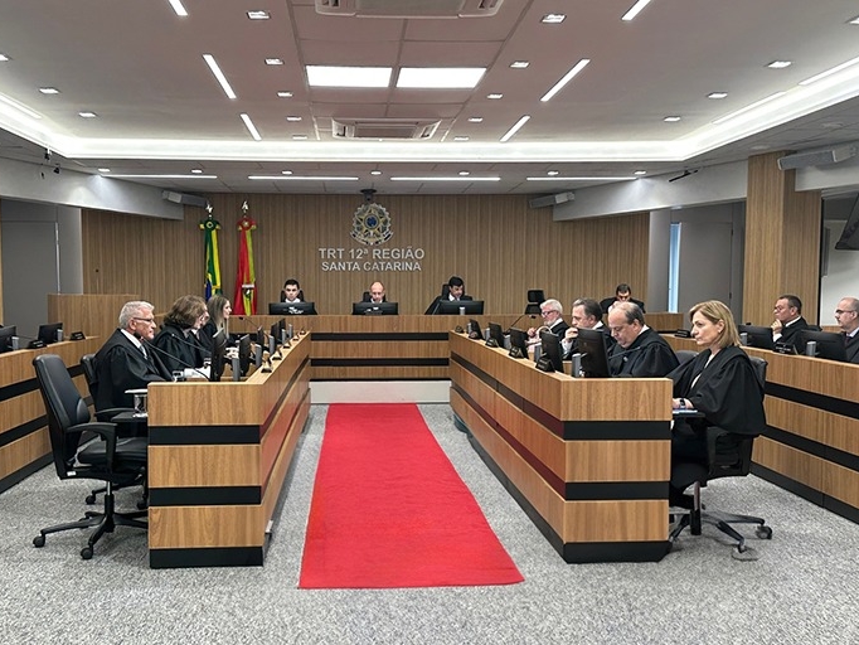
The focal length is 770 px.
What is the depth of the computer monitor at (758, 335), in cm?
670.3
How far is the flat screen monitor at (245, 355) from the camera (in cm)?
524.8
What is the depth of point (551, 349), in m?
4.59
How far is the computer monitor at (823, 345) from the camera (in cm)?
559.4
